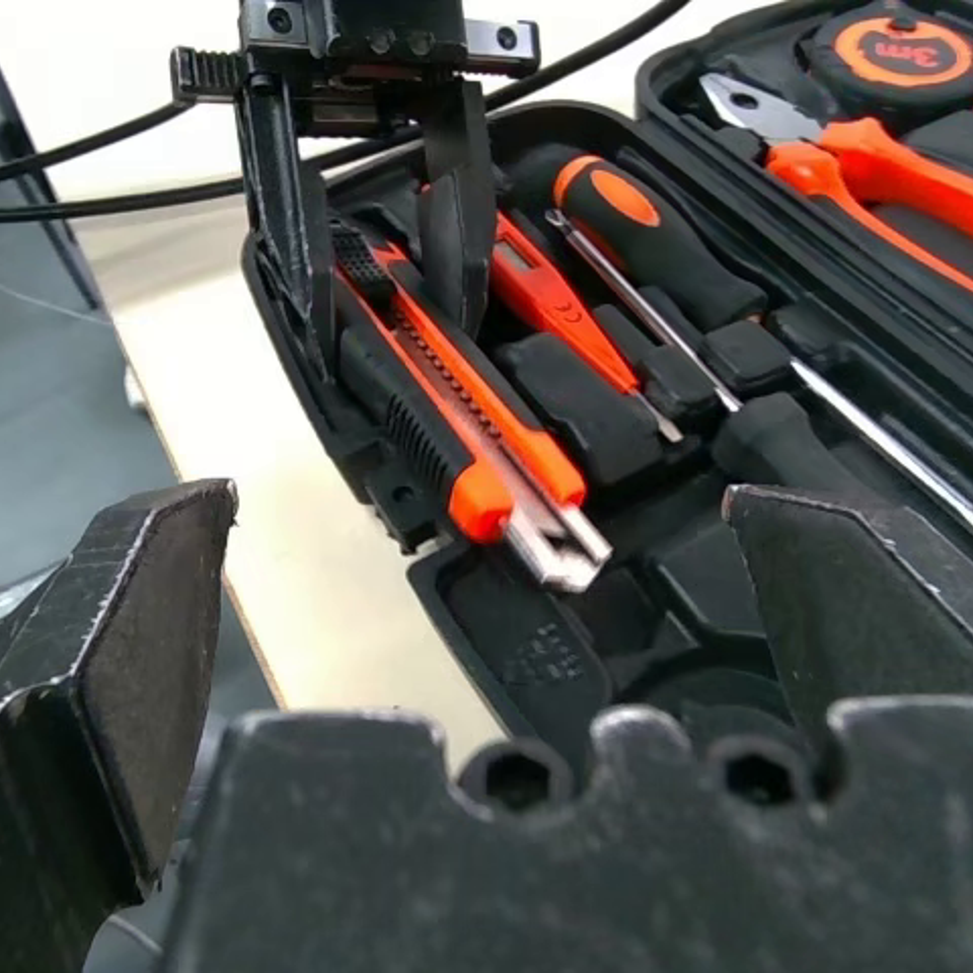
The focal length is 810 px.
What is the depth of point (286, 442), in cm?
23.3
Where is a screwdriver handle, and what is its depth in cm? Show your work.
Location: (655, 248)
Edge pixels: (629, 274), (683, 217)
Apparent size = sqrt((683 - 629)^2 + (274 - 217)^2) = 79 px
Physical size: about 2.4 cm
Distance from the camera = focal length * physical size / apparent size = 810 * 2.4 / 79 = 24.6 cm
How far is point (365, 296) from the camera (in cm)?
21.7
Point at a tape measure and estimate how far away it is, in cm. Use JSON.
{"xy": [894, 65], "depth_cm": 27.5}
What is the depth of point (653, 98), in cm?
27.4
